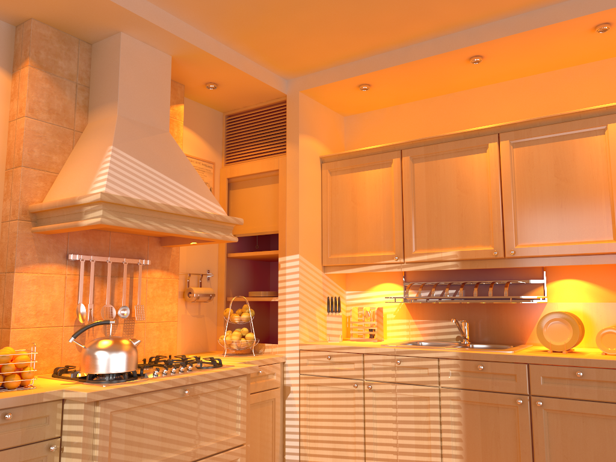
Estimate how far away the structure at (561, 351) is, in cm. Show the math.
Opposite edges: (547, 352), (574, 350)
Real size ≈ 14.1 cm
Size in pixels = √((574 − 547)² + (352 − 350)²) = 27 px
Focal length ≈ 530 px
Distance from the camera = focal length × real size / size in pixels = 530 × 14.1 / 27 = 276.8 cm
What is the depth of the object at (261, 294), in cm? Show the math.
Opposite edges: (248, 293), (278, 293)
Real size ≈ 20.8 cm
Size in pixels = 278 − 248 = 30 px
Distance from the camera = focal length × real size / size in pixels = 530 × 20.8 / 30 = 367.5 cm
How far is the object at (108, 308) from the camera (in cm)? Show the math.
Opposite edges: (109, 259), (109, 320)
Real size ≈ 31.9 cm
Size in pixels = 320 − 259 = 61 px
Distance from the camera = focal length × real size / size in pixels = 530 × 31.9 / 61 = 277.2 cm
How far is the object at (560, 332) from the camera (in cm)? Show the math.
Opposite edges: (536, 332), (584, 332)
Real size ≈ 24.4 cm
Size in pixels = 584 − 536 = 48 px
Distance from the camera = focal length × real size / size in pixels = 530 × 24.4 / 48 = 269.4 cm
